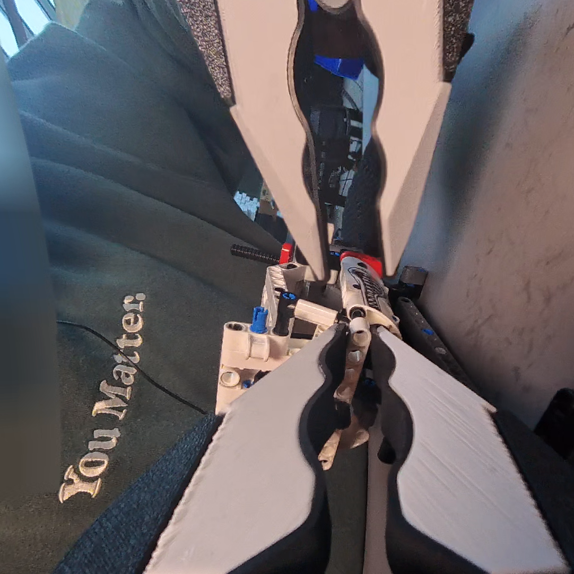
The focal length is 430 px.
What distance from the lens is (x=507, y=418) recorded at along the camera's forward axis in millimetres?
83

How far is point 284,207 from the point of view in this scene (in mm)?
166

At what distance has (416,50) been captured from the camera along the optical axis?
0.143 meters

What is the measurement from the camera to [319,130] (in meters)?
1.322

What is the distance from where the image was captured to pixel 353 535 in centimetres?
25.4

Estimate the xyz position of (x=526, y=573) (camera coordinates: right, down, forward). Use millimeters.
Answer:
(35, 42, 51)

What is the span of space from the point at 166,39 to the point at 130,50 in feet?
0.110

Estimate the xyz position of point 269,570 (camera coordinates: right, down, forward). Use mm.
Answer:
(-3, 44, 60)

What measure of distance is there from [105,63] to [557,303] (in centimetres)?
38.8

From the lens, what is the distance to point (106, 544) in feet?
0.219

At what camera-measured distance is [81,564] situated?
2.52 inches

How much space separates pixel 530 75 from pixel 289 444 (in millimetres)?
175

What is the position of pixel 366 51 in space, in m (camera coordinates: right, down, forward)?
(0.036, -0.093, 0.195)

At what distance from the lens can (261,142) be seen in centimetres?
16.0

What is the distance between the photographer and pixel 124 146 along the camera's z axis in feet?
1.245
